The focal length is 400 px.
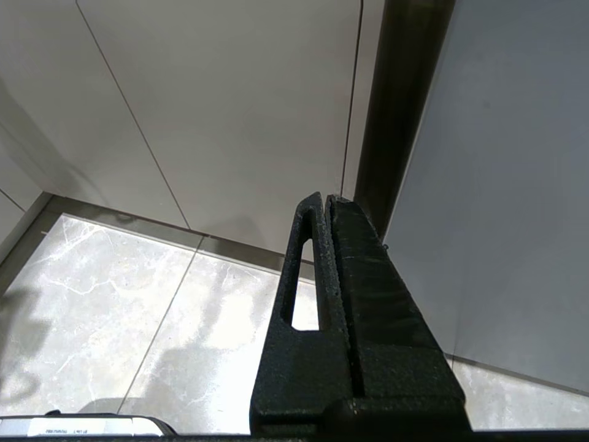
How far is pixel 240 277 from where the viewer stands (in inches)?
36.02

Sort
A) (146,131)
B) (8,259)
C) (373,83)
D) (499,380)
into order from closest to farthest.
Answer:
(373,83) < (146,131) < (499,380) < (8,259)

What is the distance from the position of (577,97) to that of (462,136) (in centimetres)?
8.1

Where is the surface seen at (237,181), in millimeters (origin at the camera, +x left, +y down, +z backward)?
(93, -63, -632)

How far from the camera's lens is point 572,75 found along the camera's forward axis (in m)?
0.254

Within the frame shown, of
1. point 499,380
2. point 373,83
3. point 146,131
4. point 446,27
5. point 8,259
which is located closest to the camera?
point 446,27

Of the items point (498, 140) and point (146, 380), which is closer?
point (498, 140)

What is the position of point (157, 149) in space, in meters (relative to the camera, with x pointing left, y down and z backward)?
(0.223, -0.115, -0.636)

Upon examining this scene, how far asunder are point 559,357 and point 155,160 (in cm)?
72.3

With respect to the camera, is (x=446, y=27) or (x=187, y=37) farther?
(x=187, y=37)

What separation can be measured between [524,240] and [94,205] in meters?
0.975

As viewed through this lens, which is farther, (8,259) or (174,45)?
(8,259)

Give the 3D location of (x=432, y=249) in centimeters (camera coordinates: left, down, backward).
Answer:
(-16.3, 3.4, -46.8)

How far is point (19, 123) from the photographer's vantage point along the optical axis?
69.5cm

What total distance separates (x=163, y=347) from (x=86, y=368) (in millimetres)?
166

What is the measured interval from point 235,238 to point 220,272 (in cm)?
14.1

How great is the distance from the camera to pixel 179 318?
87.8 cm

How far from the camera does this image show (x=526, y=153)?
0.316m

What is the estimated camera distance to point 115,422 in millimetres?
533

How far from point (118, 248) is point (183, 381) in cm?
36.4

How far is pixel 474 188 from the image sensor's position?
0.365 m

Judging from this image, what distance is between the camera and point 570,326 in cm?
51.5

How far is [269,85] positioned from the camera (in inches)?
17.45
